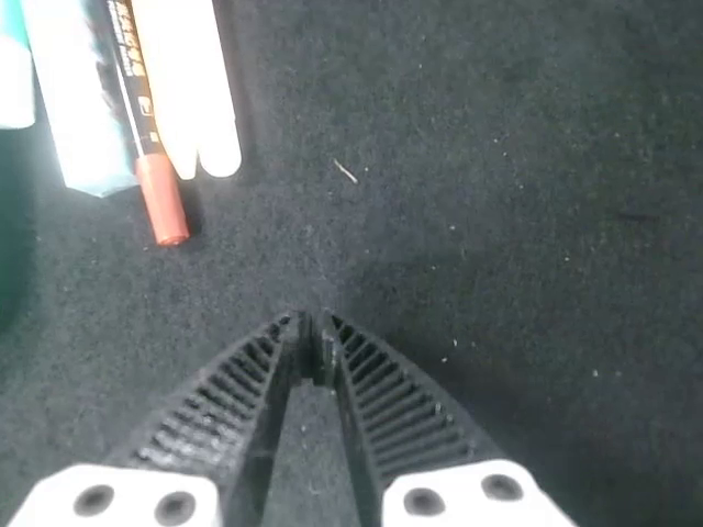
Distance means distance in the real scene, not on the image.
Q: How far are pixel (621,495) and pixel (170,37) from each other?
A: 17.4 centimetres
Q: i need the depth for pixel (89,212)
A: 15.4 centimetres
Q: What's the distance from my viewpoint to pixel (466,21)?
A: 14.0 centimetres
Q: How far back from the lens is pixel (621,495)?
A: 13.1 centimetres
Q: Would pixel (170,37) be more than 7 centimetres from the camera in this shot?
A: Yes
